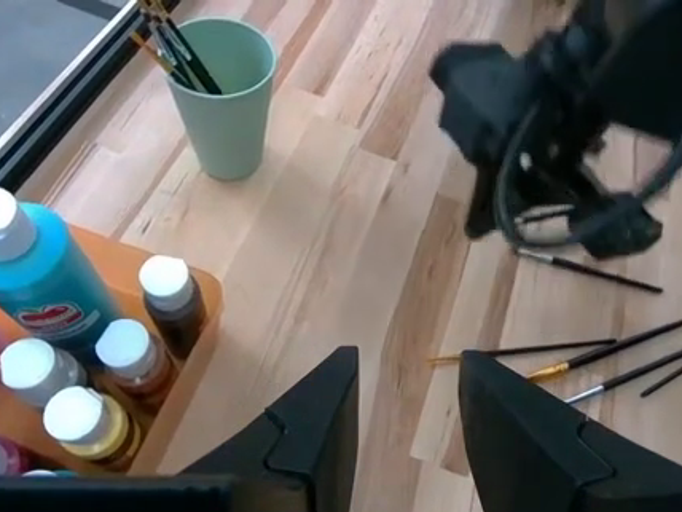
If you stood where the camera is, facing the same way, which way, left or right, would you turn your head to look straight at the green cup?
Left
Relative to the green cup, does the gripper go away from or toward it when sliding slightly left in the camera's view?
Toward
